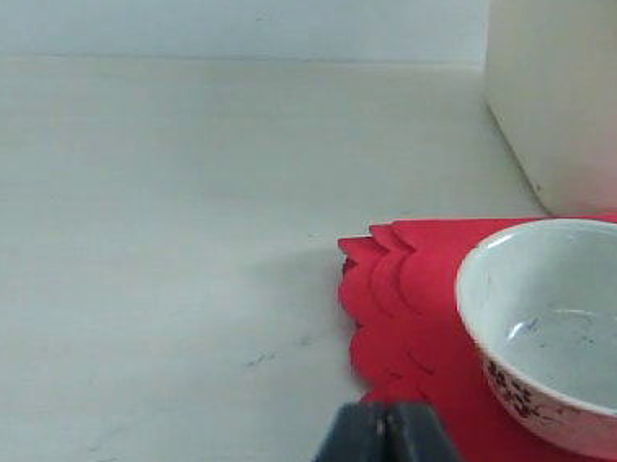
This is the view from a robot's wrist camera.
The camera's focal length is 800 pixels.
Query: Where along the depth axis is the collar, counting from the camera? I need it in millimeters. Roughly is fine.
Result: No collar in this image.
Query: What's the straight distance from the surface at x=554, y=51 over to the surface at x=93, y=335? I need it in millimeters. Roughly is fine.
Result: ~278 mm.
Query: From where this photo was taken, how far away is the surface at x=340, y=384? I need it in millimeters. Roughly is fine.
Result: ~366 mm.
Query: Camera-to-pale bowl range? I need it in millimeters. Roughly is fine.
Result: ~383 mm.
